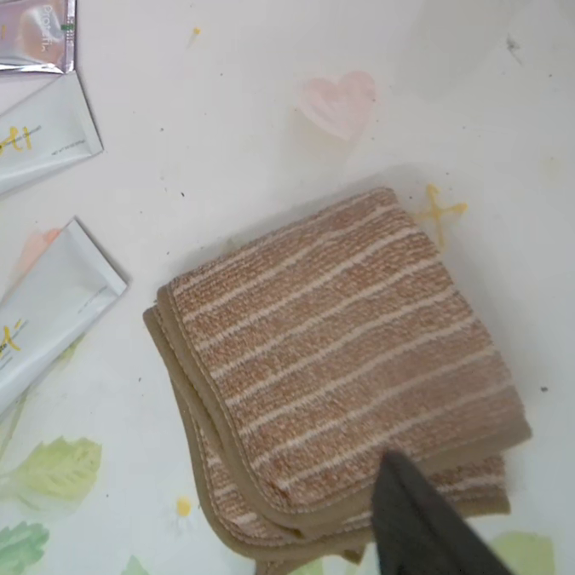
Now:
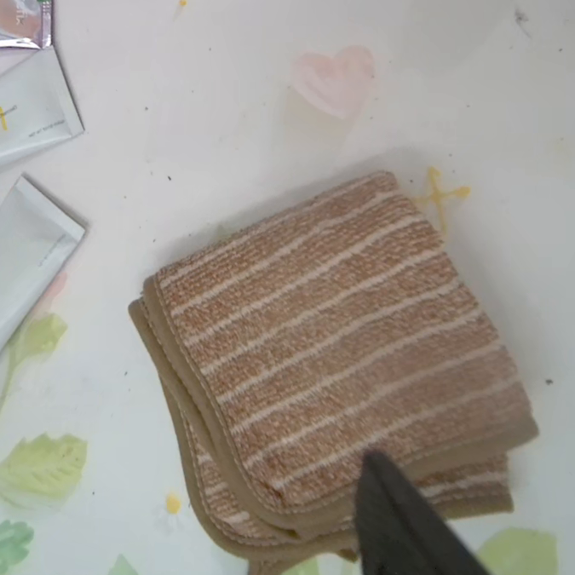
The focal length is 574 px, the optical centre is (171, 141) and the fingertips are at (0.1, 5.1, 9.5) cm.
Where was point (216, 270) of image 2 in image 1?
[226, 279]
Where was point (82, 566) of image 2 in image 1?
[95, 567]
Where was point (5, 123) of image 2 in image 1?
[30, 142]
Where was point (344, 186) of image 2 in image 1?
[347, 201]
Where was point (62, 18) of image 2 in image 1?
[84, 45]
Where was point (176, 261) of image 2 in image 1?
[188, 271]
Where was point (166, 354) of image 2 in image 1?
[178, 359]
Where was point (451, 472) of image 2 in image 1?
[449, 474]
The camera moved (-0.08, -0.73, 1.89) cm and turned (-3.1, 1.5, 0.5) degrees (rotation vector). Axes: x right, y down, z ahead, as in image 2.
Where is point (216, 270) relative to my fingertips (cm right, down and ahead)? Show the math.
Same point in image 1: (226, 279)
Lens distortion: small
Corrected for the turn = (226, 279) rotated by (3.1, -1.5, -0.5) degrees = (211, 246)
Disparity in y = 246 - 270 = -24 px
Pixels from centre = 246 - 141 = 105 px
Depth = (focal length · move down - pixels from centre · move ahead) / disparity = (574 · (-0.73) - 105 · 1.89) / (-24) = (-419.02 - 198.45) / (-24) = -617.47 / (-24) = 25.7 cm
Right of the camera ≈ 2.0 cm
Down from the camera ≈ 5.4 cm
From the fingertips = (right, down, depth) - fingertips = (2.0, 5.4, 25.7) - (0.1, 5.1, 9.5) = (1.9, 0.3, 16.2) cm
Between the fingers? no
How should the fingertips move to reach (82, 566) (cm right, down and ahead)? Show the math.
Same point in image 1: (95, 567)
Lens distortion: small
Corrected for the turn = (95, 567) rotated by (3.1, -1.5, -0.5) degrees = (86, 523)
Disparity in y = 523 - 566 = -43 px
Pixels from centre = 523 - 141 = 382 px
Depth = (focal length · move down - pixels from centre · move ahead) / disparity = (574 · (-0.73) - 382 · 1.89) / (-43) = (-419.02 - 721.98) / (-43) = -1141 / (-43) = 26.5 cm
Right of the camera ≈ -4.1 cm
Down from the camera ≈ 18.3 cm
From the fingertips = (right, down, depth) - fingertips = (-4.1, 18.3, 26.5) - (0.1, 5.1, 9.5) = (-4.2, 13.2, 17.0) cm
Between the fingers? no
